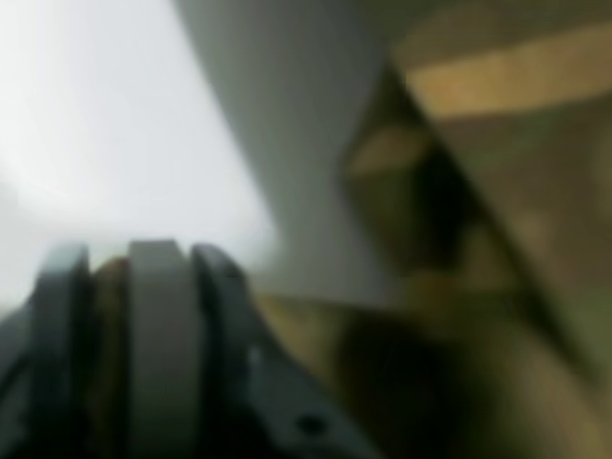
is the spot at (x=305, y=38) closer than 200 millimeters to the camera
Yes
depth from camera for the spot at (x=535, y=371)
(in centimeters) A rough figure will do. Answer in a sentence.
The range from the camera to the spot at (x=535, y=371) is 15 centimeters.
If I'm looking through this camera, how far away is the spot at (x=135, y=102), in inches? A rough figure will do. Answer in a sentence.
The spot at (x=135, y=102) appears at a camera distance of 6 inches.
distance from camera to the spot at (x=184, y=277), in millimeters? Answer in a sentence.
The estimated depth of the spot at (x=184, y=277) from the camera is 97 millimeters.
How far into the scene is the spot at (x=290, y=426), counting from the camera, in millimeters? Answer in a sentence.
The camera is separated from the spot at (x=290, y=426) by 85 millimeters.
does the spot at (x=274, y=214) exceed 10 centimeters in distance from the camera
Yes
